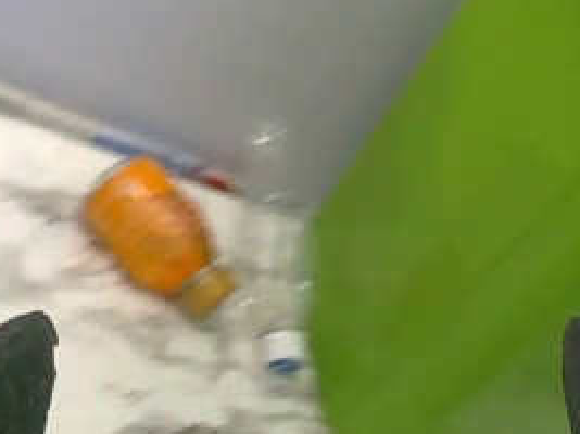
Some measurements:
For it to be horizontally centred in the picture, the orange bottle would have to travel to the right.
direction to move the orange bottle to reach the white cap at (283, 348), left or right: right
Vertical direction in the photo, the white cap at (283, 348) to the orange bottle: up.
